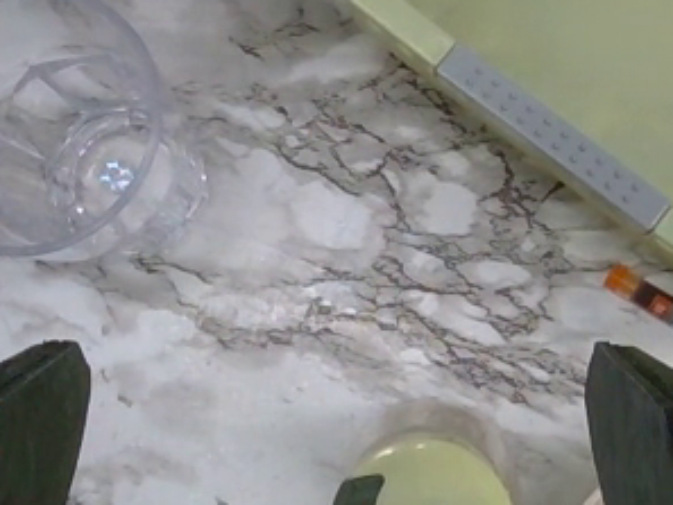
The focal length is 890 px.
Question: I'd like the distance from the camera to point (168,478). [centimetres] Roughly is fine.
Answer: 34

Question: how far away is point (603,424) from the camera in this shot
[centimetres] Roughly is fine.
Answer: 14

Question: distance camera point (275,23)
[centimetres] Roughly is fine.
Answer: 36

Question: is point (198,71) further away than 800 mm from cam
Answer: no

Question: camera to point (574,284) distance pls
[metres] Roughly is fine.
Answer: 0.33

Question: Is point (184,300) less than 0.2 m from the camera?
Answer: no

